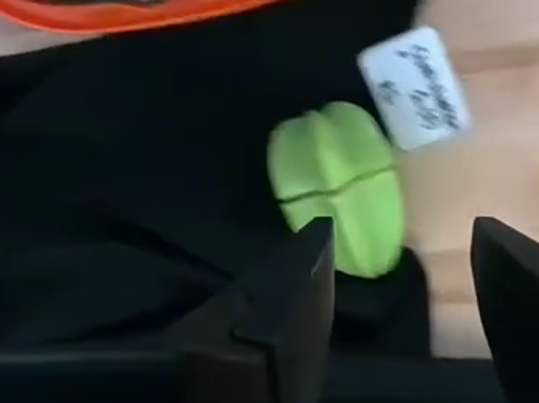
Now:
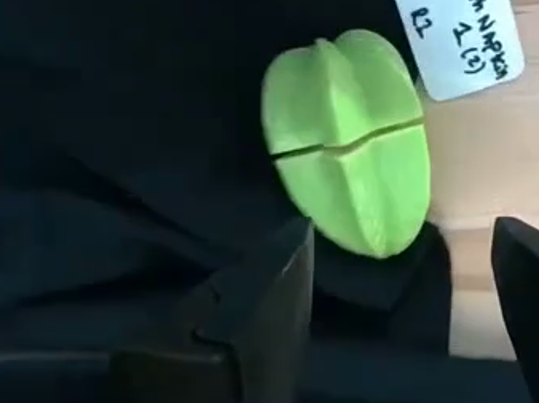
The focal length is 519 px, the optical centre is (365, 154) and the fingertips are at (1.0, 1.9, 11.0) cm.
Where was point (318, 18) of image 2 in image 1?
[306, 94]
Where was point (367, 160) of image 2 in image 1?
[353, 200]
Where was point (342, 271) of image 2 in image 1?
[340, 291]
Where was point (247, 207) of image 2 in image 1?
[260, 245]
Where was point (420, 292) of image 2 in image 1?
[404, 307]
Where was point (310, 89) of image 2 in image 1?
[305, 149]
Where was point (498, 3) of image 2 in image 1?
[445, 74]
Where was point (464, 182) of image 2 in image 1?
[431, 213]
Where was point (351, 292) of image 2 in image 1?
[350, 307]
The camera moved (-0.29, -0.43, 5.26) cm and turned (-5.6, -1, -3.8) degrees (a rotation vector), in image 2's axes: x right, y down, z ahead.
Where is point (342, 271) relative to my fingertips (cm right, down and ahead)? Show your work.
Same point in image 1: (340, 291)
Lens distortion: small
With the camera's turn undone = (340, 291) rotated by (5.6, 1, 3.8) degrees = (342, 236)
Shift in y = 236 - 271 = -35 px
Pixels from centre = 236 - 154 = 82 px
Depth = (focal length * move down - pixels from centre * move ahead) / shift = (519 * (-0.43) - 82 * 5.26) / (-35) = (-223.17 - 431.32) / (-35) = -654.49 / (-35) = 18.7 cm
Right of the camera = (x - centre x) * depth / focal length = (342 - 365) * 18.7 / 519 = -0.8 cm
Down from the camera = (y - centre y) * depth / focal length = (271 - 154) * 18.7 / 519 = 4.2 cm
From the fingertips = (right, down, depth) - fingertips = (-0.8, 4.2, 18.7) - (1.0, 1.9, 11.0) = (-1.8, 2.3, 7.7) cm
If I closed now, would that point be between the fingertips? no
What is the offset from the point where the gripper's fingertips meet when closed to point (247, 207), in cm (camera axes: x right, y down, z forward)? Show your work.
Same point in image 1: (260, 245)
Lens distortion: small
With the camera's turn undone = (260, 245) rotated by (5.6, 1, 3.8) degrees = (267, 187)
Shift in x = 267 - 247 = 20 px
Pixels from centre = 267 - 365 = -98 px
Depth = (focal length * move right - pixels from centre * move ahead) / shift = (519 * (-0.29) - (-98) * 5.26) / 20 = (-150.51 - (-515.48)) / 20 = 364.97 / 20 = 18.2 cm
Right of the camera = (x - centre x) * depth / focal length = (247 - 365) * 18.2 / 519 = -4.1 cm
Down from the camera = (y - centre y) * depth / focal length = (207 - 154) * 18.2 / 519 = 1.9 cm
From the fingertips = (right, down, depth) - fingertips = (-4.1, 1.9, 18.2) - (1.0, 1.9, 11.0) = (-5.1, 0.0, 7.2) cm
If I closed now, would that point be between the fingertips? no
